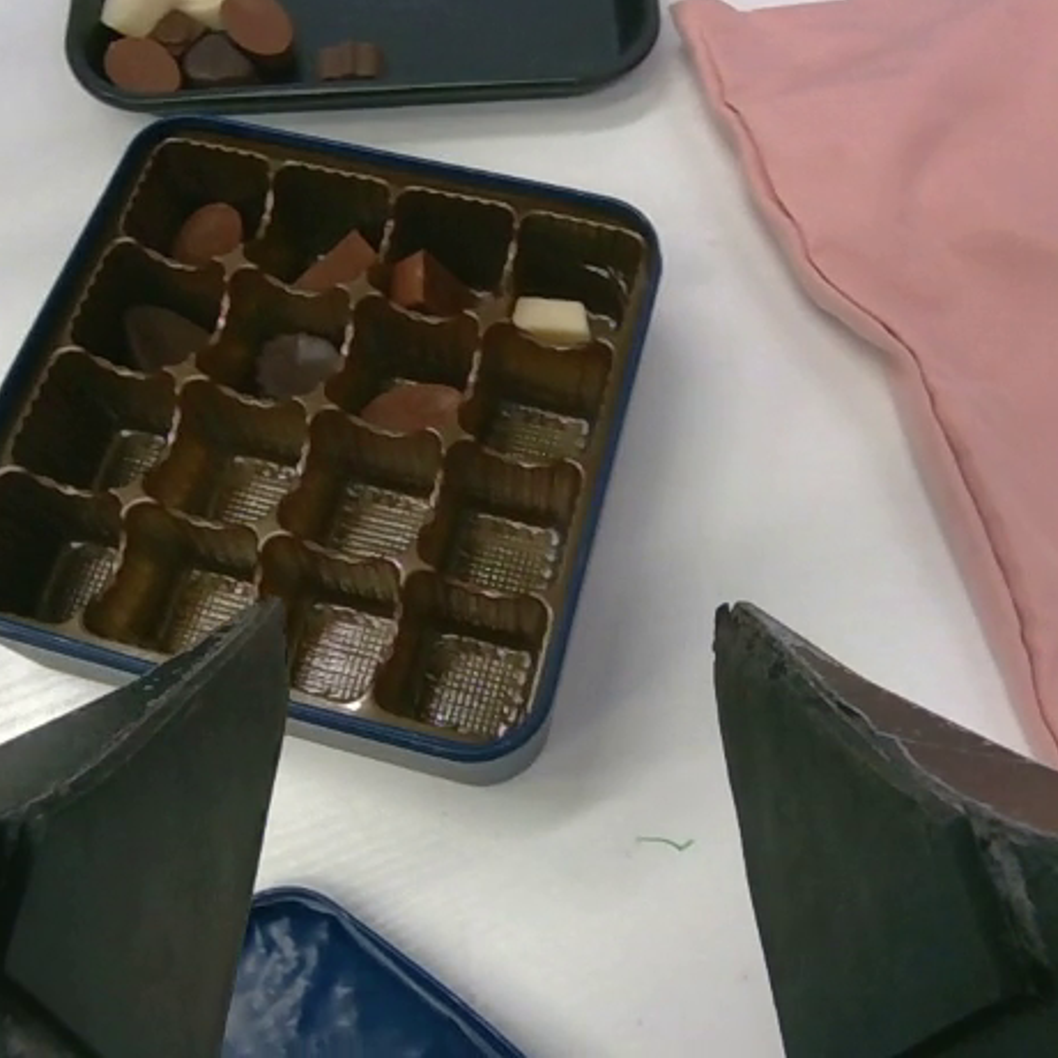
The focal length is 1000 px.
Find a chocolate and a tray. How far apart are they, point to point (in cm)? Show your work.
Chocolate: at (293, 357), depth ≈ 34.0 cm
Tray: at (488, 24), depth ≈ 42.7 cm
Difference across the image ≈ 17.0 cm
Depth difference = 42.7 − 34.0 = 8.7 cm
Total distance = √(difference across the image² + depth difference²) = √(17.0² + 8.7²) = 19.1 cm
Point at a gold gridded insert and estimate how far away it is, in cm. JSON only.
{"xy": [192, 495], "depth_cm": 32.4}
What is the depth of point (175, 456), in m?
0.309
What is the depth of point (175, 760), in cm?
9.7
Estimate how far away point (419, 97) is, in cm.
39.5
